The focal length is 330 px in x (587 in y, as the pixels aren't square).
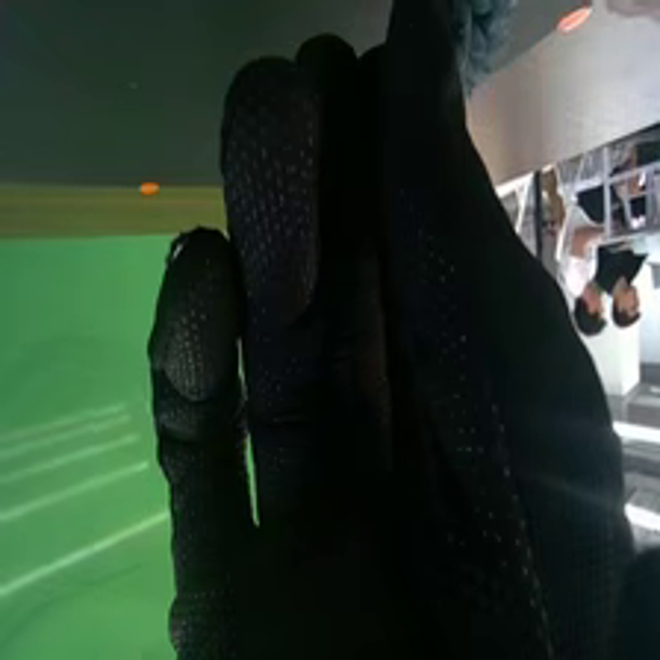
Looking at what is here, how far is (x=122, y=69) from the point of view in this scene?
0.14 meters

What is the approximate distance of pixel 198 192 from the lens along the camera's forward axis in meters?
0.26

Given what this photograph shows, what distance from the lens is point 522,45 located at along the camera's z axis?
167mm

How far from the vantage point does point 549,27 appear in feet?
0.52

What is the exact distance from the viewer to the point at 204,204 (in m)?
0.28

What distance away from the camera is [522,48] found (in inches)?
6.69

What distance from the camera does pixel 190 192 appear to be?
0.26 m

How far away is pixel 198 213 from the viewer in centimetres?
29.7

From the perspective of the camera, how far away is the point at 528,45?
16.8 centimetres
